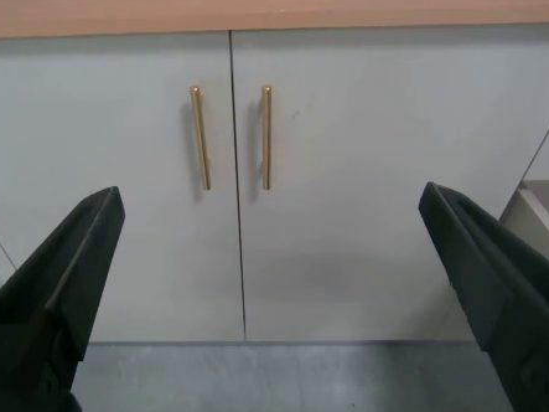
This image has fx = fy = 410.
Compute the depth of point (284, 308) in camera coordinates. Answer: 77 cm
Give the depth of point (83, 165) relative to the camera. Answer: 52 cm
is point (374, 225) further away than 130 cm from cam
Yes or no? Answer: No
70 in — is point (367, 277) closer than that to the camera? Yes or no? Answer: Yes
